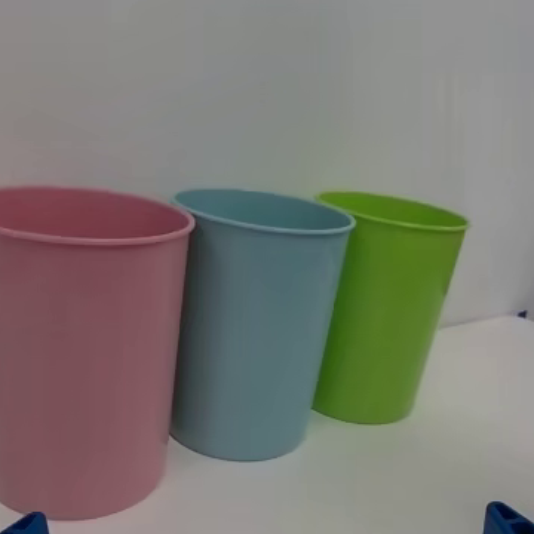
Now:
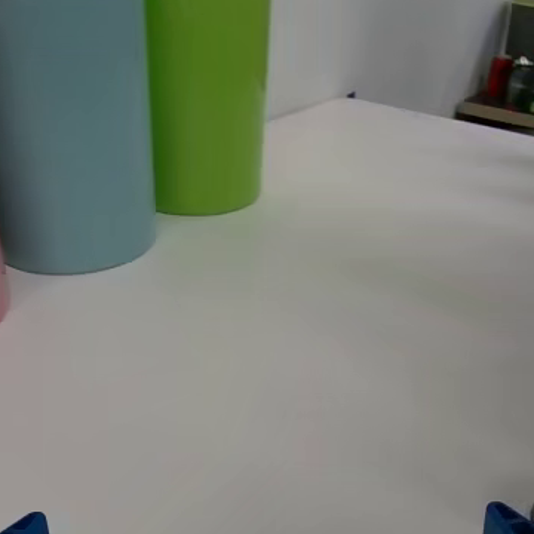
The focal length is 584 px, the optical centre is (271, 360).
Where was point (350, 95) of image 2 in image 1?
[522, 314]
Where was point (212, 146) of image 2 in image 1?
[378, 365]
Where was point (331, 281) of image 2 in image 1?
[467, 528]
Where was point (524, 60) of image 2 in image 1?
out of view
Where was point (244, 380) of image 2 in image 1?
out of view
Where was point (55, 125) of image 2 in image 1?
[246, 340]
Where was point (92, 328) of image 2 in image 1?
[229, 523]
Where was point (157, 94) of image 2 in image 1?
[339, 315]
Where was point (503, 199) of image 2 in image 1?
out of view
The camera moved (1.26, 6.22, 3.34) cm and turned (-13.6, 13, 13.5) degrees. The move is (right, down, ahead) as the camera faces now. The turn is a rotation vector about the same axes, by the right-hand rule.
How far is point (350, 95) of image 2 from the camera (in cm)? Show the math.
Same point in image 1: (522, 314)
Lens distortion: small
Without the rotation = (522, 314) rotated by (13.6, -13, -13.5) degrees = (354, 135)
Parallax in y = 135 - 95 = 40 px
Pixels from centre = 135 - 360 = -225 px
Depth = (focal length * move down - pixels from centre * move ahead) / parallax = (584 * 6.22 - (-225) * 3.34) / 40 = (3632.48 - (-751.5)) / 40 = 4383.98 / 40 = 109.6 cm
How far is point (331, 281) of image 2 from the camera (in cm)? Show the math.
Same point in image 1: (467, 528)
Lens distortion: small
Without the rotation = (467, 528) rotated by (13.6, -13, -13.5) degrees = (340, 350)
Parallax in y = 350 - 281 = 69 px
Pixels from centre = 350 - 360 = -10 px
Depth = (focal length * move down - pixels from centre * move ahead) / parallax = (584 * 6.22 - (-10) * 3.34) / 69 = (3632.48 - (-33.4)) / 69 = 3665.88 / 69 = 53.1 cm
